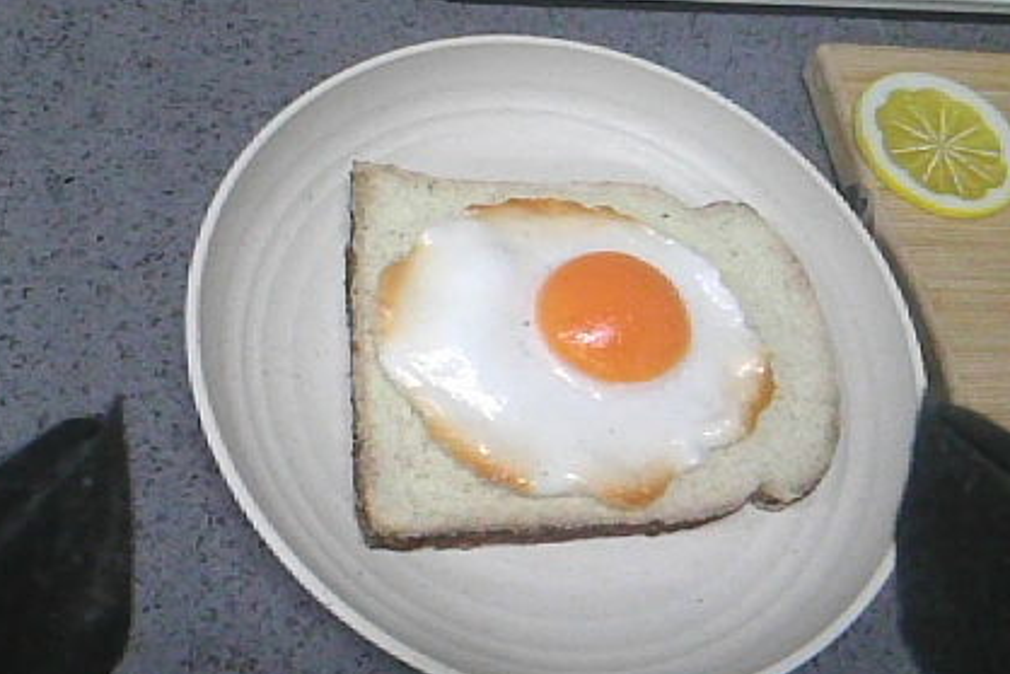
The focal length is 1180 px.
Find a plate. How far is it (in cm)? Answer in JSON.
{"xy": [293, 291], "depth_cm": 32.4}
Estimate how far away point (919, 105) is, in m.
0.40
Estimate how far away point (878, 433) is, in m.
0.32
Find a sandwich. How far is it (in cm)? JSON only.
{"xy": [571, 351], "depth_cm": 30.7}
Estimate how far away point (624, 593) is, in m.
0.30
